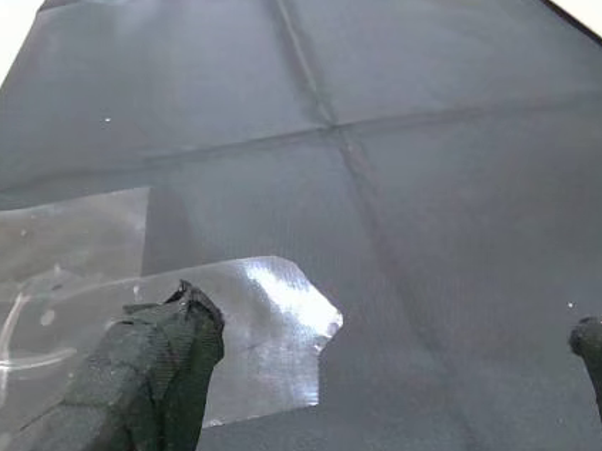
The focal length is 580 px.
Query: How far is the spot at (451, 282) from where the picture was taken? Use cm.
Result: 20.0 centimetres
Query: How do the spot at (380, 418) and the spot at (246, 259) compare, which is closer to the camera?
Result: The spot at (380, 418)
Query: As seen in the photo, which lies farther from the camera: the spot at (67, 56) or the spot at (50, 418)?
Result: The spot at (67, 56)
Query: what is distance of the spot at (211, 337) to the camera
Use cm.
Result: 9.7 centimetres
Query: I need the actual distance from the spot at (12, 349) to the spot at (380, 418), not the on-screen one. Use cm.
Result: 12.6 centimetres
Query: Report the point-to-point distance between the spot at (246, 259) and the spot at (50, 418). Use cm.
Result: 15.3 centimetres
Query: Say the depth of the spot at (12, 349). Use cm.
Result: 20.2 centimetres
